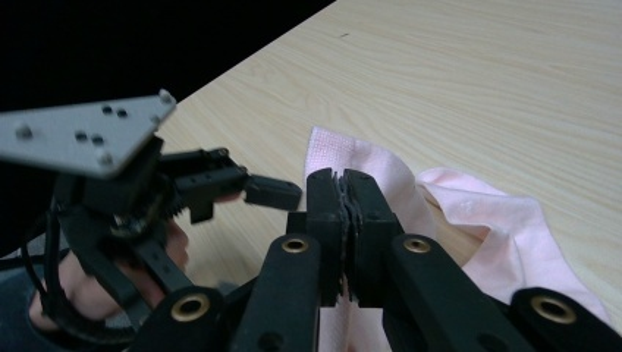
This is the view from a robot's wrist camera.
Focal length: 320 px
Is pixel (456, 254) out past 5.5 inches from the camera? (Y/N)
Y.
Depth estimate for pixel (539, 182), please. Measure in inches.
10.0
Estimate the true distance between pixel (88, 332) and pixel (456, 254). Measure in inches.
9.4
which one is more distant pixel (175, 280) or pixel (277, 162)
pixel (277, 162)
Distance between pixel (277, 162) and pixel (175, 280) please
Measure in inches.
8.4
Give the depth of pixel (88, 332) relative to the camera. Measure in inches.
6.7
